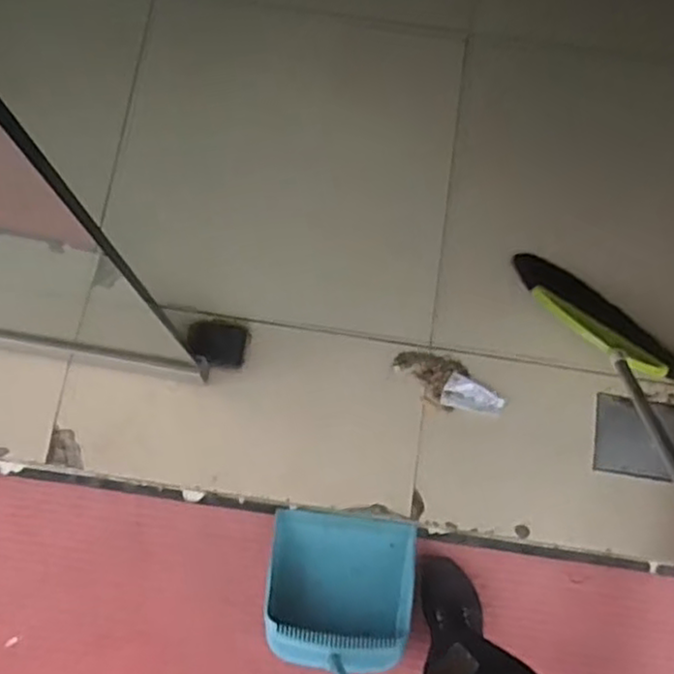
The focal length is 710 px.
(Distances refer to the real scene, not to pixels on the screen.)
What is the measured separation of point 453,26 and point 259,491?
0.938 metres

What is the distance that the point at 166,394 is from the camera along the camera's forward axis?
117.2 cm

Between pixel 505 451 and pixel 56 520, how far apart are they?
30.03 inches

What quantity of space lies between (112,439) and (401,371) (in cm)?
49.4

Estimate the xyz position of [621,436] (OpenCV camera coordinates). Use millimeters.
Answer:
(479, 167, 1200)

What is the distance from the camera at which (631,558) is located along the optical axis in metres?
1.194

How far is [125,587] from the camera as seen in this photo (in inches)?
46.96

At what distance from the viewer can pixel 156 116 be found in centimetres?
135.7

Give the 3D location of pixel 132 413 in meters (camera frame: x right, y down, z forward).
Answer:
(-0.338, 0.127, 1.173)

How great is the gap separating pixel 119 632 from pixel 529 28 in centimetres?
130.7

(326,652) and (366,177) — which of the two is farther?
(366,177)

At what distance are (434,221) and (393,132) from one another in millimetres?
218

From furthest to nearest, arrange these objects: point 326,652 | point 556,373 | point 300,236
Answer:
1. point 300,236
2. point 556,373
3. point 326,652

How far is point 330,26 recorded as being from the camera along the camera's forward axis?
4.629 ft

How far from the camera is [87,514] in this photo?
1200 mm

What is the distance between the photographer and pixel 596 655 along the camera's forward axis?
3.879 feet

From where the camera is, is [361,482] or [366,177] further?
[366,177]

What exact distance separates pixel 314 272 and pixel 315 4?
1.807 ft

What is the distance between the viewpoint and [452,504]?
119.1 centimetres

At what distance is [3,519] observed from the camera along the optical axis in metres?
1.185

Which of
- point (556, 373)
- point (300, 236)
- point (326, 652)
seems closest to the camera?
point (326, 652)

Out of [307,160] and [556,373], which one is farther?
[307,160]

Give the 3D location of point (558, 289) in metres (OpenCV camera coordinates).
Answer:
(0.387, -0.084, 1.246)
